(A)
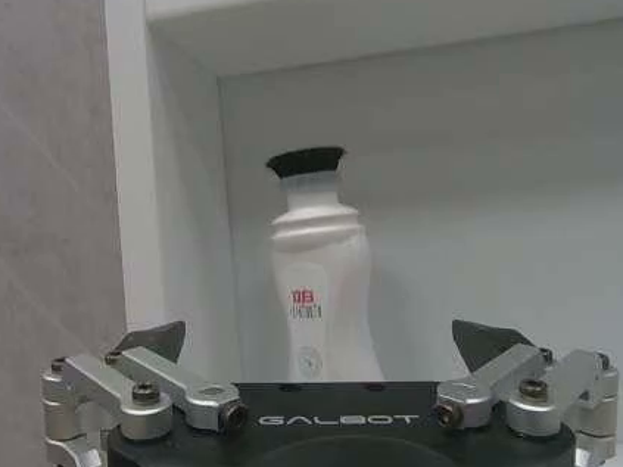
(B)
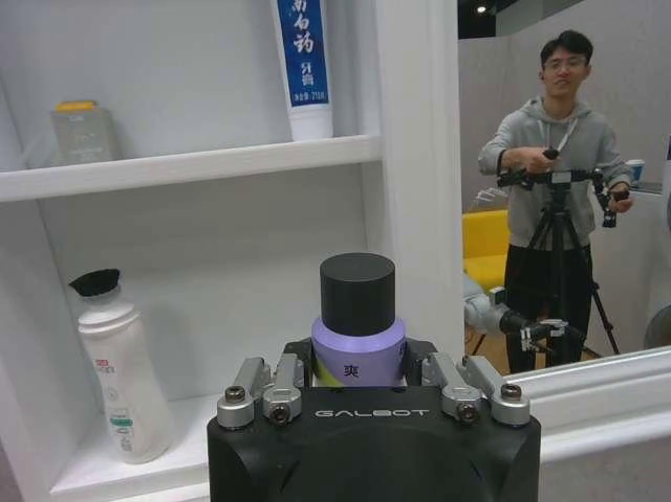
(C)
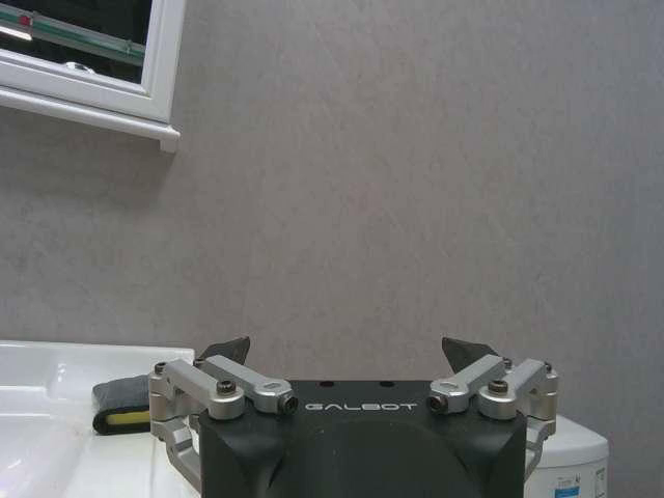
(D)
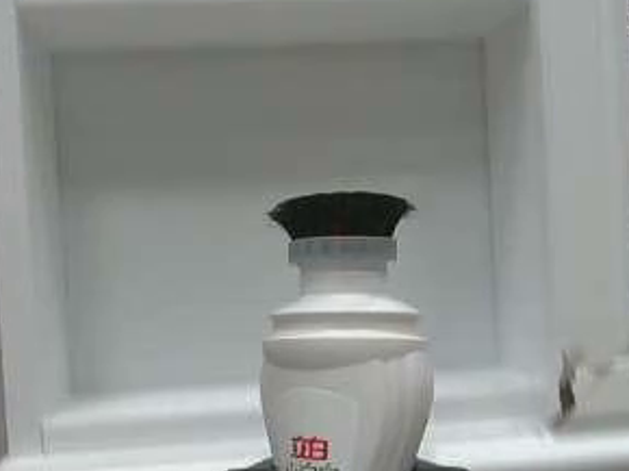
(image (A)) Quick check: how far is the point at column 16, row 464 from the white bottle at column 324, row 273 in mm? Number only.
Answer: 251
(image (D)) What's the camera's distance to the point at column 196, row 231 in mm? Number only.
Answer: 514
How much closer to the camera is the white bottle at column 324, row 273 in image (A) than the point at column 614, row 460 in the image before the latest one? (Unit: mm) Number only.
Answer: 1021
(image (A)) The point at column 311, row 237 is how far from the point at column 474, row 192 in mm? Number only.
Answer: 113
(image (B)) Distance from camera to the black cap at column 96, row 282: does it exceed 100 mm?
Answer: Yep
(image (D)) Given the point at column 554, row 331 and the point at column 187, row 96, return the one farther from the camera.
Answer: point at column 187, row 96
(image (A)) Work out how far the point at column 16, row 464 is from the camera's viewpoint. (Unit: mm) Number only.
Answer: 350
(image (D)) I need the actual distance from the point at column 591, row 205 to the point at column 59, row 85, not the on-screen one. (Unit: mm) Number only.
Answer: 306
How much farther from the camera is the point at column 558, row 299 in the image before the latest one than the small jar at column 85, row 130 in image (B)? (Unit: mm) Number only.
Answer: 855
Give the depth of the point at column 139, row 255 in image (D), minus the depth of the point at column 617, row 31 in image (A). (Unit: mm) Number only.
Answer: 218
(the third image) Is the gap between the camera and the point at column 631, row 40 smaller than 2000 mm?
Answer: Yep
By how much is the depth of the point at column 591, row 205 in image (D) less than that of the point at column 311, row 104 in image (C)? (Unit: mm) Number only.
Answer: 421
